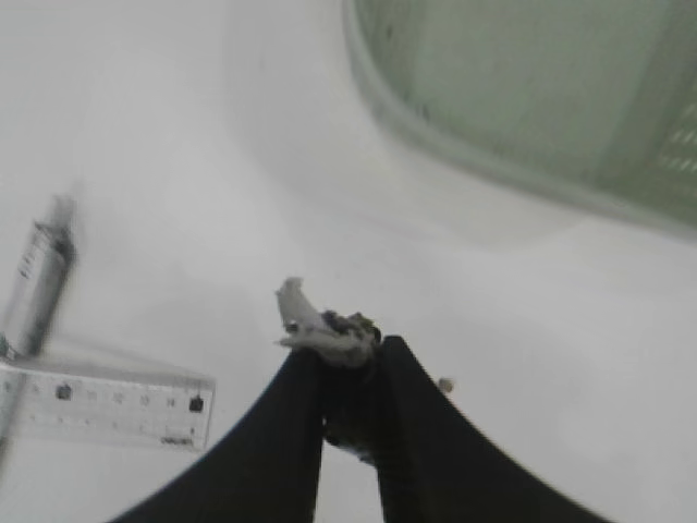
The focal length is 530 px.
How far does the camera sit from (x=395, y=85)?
20.8 centimetres

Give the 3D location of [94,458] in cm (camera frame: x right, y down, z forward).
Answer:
(-10.4, 8.8, 21.9)

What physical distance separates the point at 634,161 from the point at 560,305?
2.57 inches

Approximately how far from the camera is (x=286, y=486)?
2.56 inches

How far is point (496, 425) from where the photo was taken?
229 millimetres

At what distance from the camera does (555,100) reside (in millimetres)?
214

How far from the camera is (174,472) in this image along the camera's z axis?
222 millimetres

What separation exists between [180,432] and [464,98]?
6.94 inches

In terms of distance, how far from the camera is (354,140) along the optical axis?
21.1 cm

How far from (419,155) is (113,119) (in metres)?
0.118

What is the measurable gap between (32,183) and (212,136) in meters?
0.070

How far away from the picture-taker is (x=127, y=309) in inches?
8.41

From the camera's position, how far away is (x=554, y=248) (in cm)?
22.2

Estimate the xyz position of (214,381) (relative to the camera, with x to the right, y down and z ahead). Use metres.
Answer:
(-0.056, 0.057, 0.219)

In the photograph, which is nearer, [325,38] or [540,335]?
[325,38]

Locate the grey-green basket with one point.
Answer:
[523, 98]
